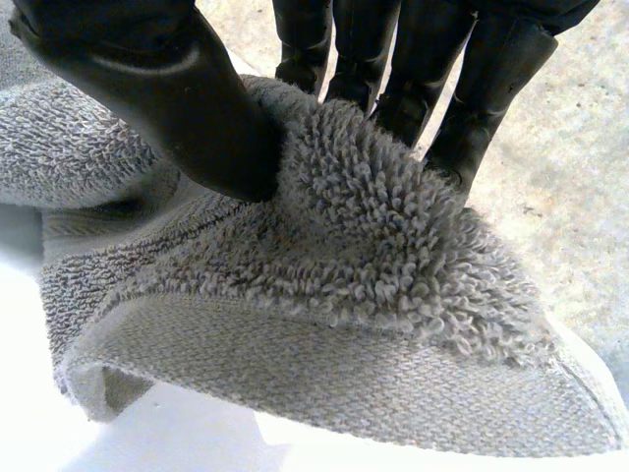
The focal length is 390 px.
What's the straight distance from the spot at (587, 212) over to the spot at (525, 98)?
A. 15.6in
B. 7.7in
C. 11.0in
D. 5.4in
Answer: B. 7.7in
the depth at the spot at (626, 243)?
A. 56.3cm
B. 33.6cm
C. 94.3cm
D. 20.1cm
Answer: A. 56.3cm
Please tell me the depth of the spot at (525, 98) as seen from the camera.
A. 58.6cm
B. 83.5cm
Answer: A. 58.6cm
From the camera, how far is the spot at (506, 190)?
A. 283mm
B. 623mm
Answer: B. 623mm
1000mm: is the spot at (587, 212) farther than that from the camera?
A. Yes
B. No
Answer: B. No
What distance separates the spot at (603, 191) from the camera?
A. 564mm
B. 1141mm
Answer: A. 564mm
